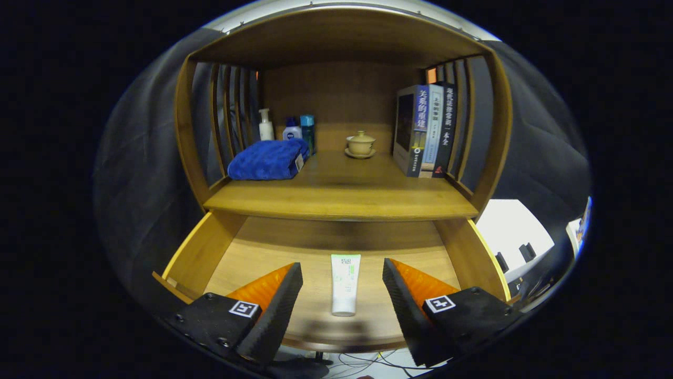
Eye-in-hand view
Query: How far off is the folded blue towel from whoever took this picture? Tell me briefly. (Use null if it's out of view.)
Result: I'd say 0.345 metres.
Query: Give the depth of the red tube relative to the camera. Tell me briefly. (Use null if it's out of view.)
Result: null
Query: Let me know the depth of the lidded cup. Tell me briefly. (Use null if it's out of view.)
Result: About 0.455 metres.
